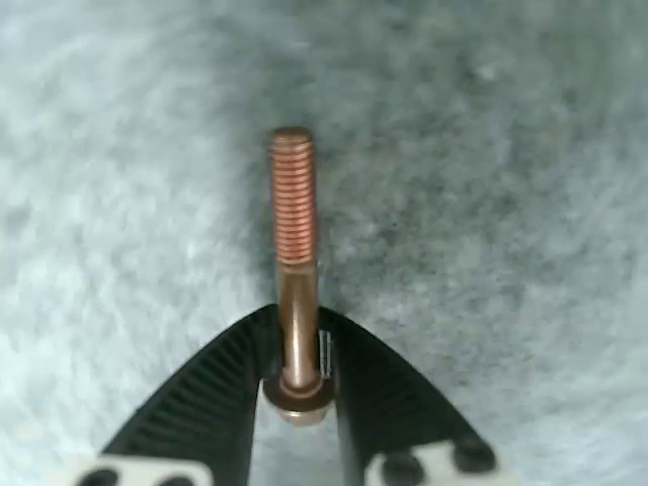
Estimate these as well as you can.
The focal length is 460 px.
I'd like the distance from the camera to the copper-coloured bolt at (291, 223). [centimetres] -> 10.2
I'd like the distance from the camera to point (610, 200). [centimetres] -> 11.1
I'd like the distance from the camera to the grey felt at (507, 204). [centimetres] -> 11.1
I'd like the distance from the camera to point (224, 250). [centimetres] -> 11.9
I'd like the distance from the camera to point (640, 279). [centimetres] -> 12.4
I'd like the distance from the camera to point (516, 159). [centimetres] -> 10.4
